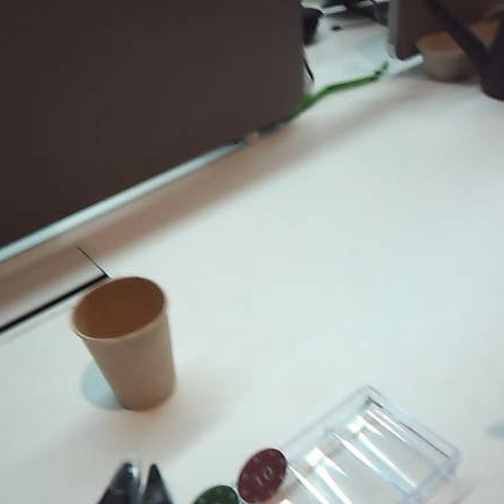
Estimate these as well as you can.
(1) If this photo were printed mirror-reversed across a two-page spread, which page would the tan paper cup be on, right or left?
Solution: Right
(2) When swapping the red chip at (262,473) and the tan paper cup, which object travels toward the right of the frame: the tan paper cup or the red chip at (262,473)?
Solution: The tan paper cup
